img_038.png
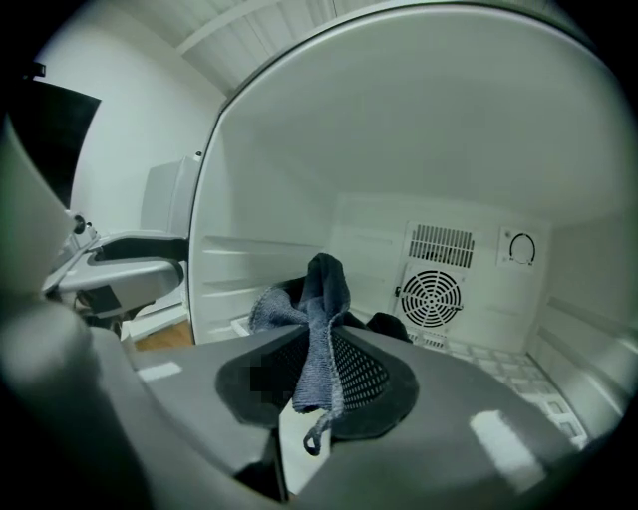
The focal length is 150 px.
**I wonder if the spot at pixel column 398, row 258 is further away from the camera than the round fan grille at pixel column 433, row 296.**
yes

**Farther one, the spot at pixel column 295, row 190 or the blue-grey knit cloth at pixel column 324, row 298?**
the spot at pixel column 295, row 190

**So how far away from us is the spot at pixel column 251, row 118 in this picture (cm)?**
9.0 cm

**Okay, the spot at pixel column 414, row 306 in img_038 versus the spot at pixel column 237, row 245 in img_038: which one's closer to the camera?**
the spot at pixel column 237, row 245 in img_038

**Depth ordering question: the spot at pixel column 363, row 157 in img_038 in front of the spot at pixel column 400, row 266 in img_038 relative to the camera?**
yes

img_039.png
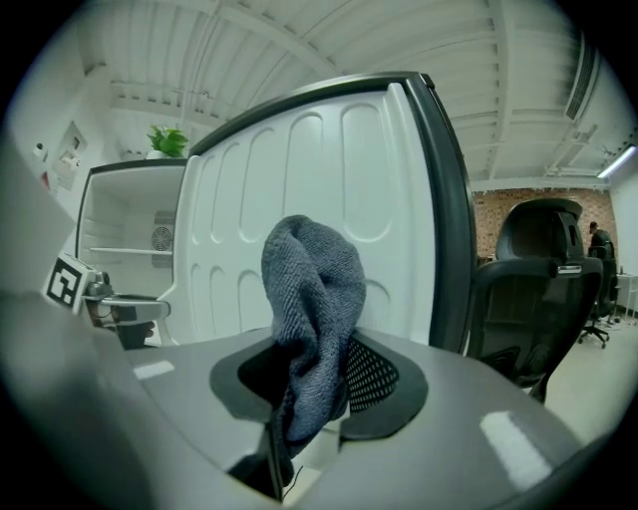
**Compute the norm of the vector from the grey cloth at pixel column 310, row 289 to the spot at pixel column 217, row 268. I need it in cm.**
16.3 cm

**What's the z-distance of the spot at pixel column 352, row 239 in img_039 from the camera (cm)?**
11.1 cm

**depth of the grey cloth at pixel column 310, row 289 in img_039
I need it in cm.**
7.1 cm

